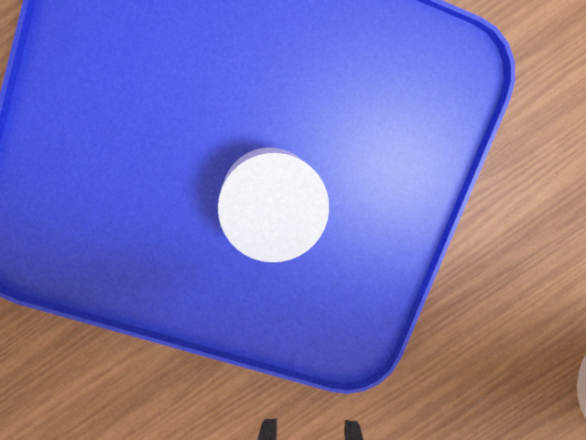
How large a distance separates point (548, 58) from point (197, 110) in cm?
18.3

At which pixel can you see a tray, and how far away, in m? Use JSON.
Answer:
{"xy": [208, 95], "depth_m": 0.245}

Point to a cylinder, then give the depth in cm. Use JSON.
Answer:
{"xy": [273, 205], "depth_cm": 22.2}

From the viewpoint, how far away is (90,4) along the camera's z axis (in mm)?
231

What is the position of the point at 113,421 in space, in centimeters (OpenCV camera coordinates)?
(-10.0, 11.2, 27.9)

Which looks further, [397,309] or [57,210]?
[397,309]

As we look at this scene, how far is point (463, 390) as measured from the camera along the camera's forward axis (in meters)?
0.30

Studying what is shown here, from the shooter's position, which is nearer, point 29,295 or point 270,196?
point 270,196

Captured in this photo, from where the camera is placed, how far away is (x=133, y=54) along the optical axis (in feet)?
0.78

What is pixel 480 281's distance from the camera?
282 millimetres

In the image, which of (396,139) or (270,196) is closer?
(270,196)

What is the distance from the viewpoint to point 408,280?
0.901ft

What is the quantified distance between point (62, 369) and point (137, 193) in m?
0.11

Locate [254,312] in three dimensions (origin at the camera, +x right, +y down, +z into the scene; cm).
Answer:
(-2.1, 5.0, 27.0)

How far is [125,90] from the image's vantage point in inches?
9.47

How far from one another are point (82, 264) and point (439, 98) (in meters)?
0.20

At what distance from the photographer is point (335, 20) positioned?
24.3cm

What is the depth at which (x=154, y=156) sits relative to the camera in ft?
0.81

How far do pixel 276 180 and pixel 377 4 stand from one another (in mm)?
103
